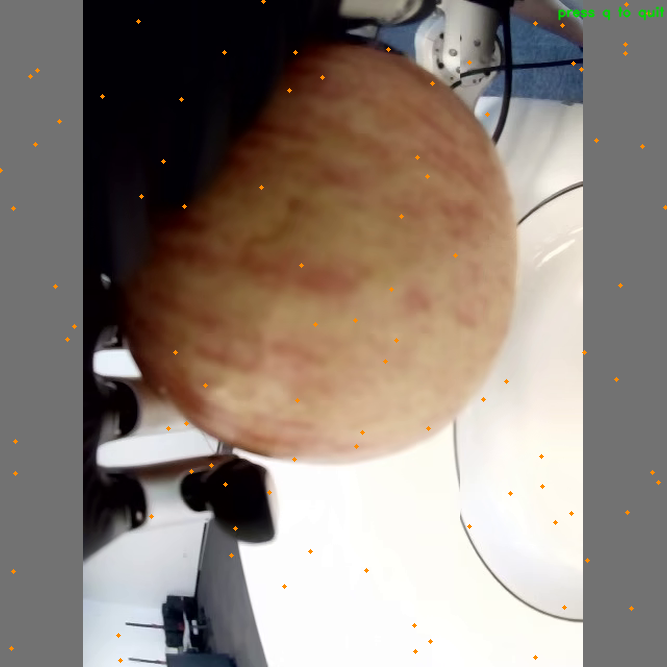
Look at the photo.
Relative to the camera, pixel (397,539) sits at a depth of 31 cm.
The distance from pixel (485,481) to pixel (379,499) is 16 cm.
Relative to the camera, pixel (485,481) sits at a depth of 20 cm.
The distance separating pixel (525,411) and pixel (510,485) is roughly 4 cm.
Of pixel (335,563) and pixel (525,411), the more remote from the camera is pixel (335,563).
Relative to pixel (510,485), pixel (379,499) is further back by 15 cm.
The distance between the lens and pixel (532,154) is 22 cm.
